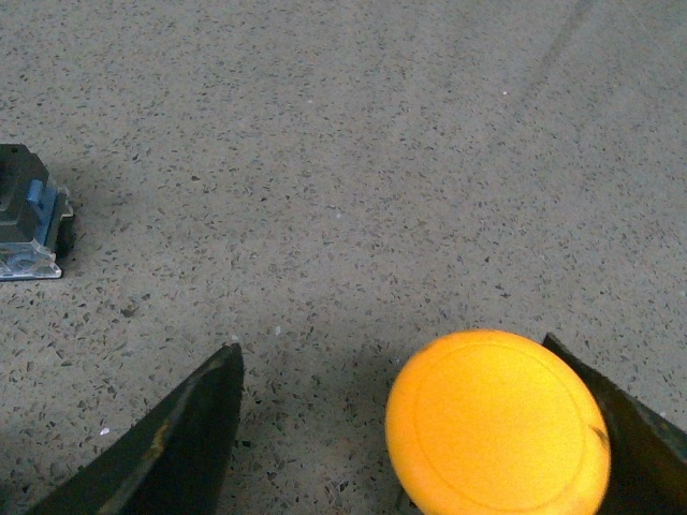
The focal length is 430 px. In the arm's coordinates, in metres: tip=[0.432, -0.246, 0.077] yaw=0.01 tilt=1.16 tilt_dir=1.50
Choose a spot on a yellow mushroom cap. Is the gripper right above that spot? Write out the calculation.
Yellow mushroom cap: pixel (498, 424)
Going straight down, the gripper lands at: (341, 412)
Offset right in the image ~ 0.013 m
Offset up in the image ~ -0.022 m
Image right, in the arm's axes = (cos(yaw), sin(yaw)) = (cos(0.01), sin(0.01)) = (1.000, 0.010)
Image up, in the arm's axes = (-sin(yaw), cos(yaw)) = (-0.010, 1.000)
Move = offset right * image right + offset up * image up = 0.013 * (1.000, 0.010) + (-0.022) * (-0.010, 1.000) = (0.013, -0.022) m
Goal = tip + move = (0.432, -0.246) + (0.013, -0.022) = (0.445, -0.268) m
Length of the move = sqrt(0.013**2 + (-0.022)**2) = 0.026 m
Lined up (within 0.02 m)? 0.026 >= 0.02, so no
